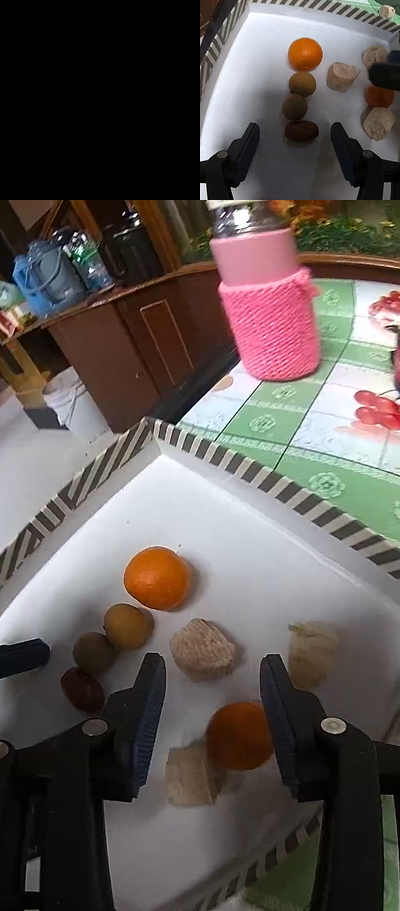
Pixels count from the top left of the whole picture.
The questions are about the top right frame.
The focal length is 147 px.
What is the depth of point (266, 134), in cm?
12.8
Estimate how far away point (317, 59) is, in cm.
13.8
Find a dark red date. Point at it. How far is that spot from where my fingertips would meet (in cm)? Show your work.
Where the fingertips would meet: pixel (294, 125), depth ≈ 13.1 cm
Dark red date: pixel (301, 131), depth ≈ 11.7 cm
Ahead = object depth - fingertip depth = 11.7 - 13.1 = -1.4 cm
Right of the fingertips ≈ 0.6 cm
Down from the fingertips ≈ 0.1 cm
Total distance = sqrt(ahead^2 + right^2 + down^2) = sqrt((-1.4)^2 + 0.6^2 + 0.1^2) = 1.5 cm
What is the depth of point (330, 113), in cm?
13.9
